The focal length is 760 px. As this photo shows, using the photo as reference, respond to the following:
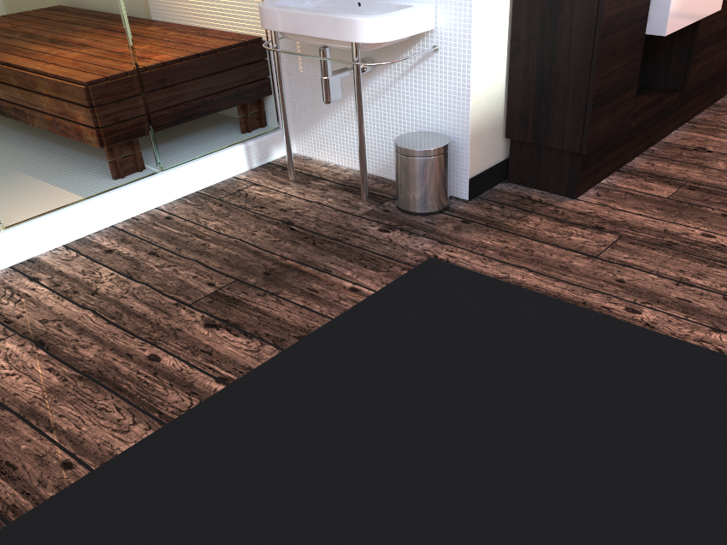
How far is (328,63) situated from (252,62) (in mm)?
594

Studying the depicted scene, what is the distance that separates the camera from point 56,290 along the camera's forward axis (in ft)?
8.56

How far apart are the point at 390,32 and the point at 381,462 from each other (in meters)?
2.21

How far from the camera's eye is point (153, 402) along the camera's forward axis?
2051 millimetres

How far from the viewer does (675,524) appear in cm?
62

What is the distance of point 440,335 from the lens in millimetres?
867

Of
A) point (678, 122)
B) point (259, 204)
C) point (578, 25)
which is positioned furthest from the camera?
point (678, 122)

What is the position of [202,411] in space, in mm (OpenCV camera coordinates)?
(-164, 141, 772)

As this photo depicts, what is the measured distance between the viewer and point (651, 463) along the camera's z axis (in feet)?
2.22

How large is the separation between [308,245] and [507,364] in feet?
6.70

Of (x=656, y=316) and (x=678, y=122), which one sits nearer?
(x=656, y=316)

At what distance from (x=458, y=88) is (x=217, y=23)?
105cm

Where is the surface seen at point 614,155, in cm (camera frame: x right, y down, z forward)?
(107, -50, 322)

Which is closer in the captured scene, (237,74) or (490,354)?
(490,354)

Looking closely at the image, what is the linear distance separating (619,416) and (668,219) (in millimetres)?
2339

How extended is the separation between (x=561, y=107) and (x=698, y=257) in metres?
0.77

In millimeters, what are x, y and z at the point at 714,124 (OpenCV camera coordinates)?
(1766, -744, 3776)

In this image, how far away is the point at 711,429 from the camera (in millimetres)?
708

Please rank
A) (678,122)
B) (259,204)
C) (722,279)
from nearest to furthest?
(722,279) → (259,204) → (678,122)

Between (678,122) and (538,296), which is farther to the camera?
(678,122)

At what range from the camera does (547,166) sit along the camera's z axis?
3081 millimetres

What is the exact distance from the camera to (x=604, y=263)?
2584mm

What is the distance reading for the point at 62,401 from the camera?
208 centimetres
